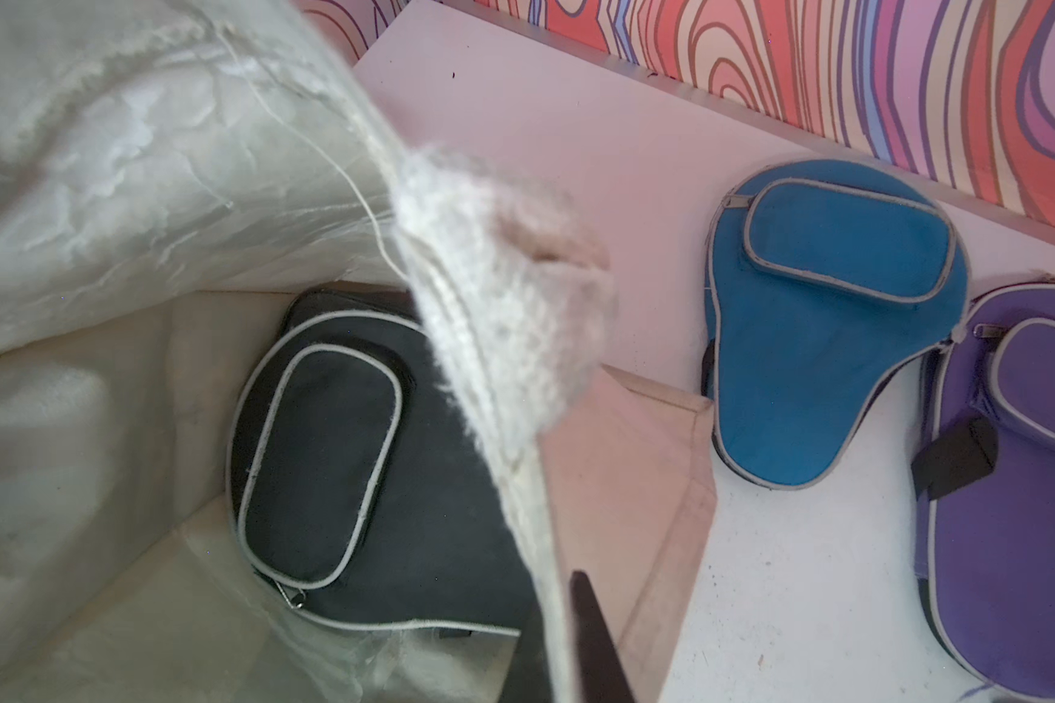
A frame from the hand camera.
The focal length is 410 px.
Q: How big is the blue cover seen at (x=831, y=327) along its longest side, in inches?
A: 10.2 in.
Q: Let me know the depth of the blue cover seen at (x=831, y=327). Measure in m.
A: 0.328 m.
